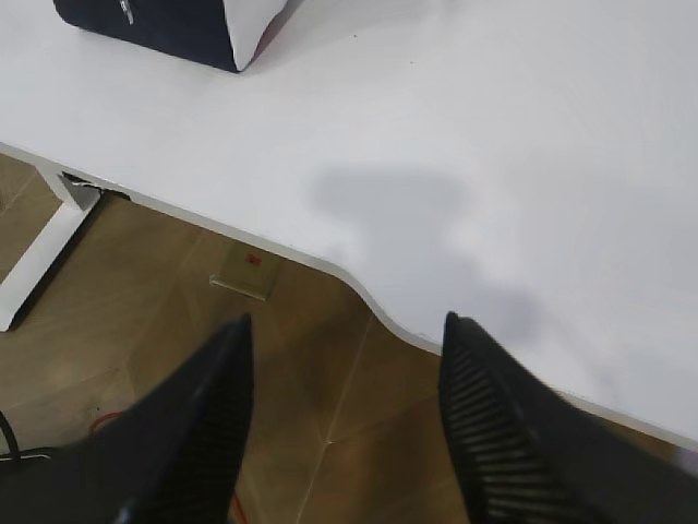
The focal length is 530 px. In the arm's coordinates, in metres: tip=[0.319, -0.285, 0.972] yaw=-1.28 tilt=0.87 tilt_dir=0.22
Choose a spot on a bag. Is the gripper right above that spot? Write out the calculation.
Bag: pixel (216, 33)
Where the gripper would land: (295, 478)
Gap right in the image ≈ -0.067 m
Gap up in the image ≈ 0.251 m
Image right, in the arm's axes = (cos(yaw), sin(yaw)) = (cos(-1.28), sin(-1.28)) = (0.287, -0.958)
Image up, in the arm's axes = (-sin(yaw), cos(yaw)) = (0.958, 0.287)
Move = gap right × image right + gap up × image up = -0.067 × (0.287, -0.958) + 0.251 × (0.958, 0.287) = (0.221, 0.136) m
Goal = tip + move = (0.319, -0.285) + (0.221, 0.136) = (0.540, -0.149) m
Length of the move = √(0.221² + 0.136²) = 0.259 m
Lined up (within 0.02 m)? 0.259 ≥ 0.02, so no
